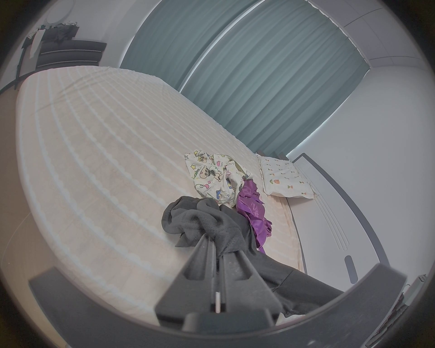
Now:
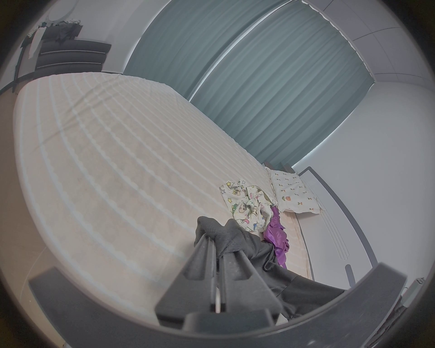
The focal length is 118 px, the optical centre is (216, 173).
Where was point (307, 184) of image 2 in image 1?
[301, 170]
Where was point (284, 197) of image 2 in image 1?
[272, 181]
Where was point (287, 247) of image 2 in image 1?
[269, 229]
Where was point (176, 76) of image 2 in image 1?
[167, 70]
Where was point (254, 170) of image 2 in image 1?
[240, 153]
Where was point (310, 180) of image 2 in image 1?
[304, 165]
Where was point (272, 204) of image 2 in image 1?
[246, 176]
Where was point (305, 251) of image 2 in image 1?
[297, 240]
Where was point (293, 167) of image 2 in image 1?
[287, 156]
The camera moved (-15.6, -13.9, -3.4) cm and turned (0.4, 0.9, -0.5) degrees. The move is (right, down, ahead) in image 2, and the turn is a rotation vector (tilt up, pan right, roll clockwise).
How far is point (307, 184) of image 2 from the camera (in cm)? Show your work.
Match in image 1: (301, 170)
Lens distortion: too large to triangulate
Estimated depth ~ 110.6 cm
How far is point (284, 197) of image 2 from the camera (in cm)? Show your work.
Match in image 1: (272, 181)
Lens distortion: too large to triangulate
Estimated depth ~ 91.0 cm
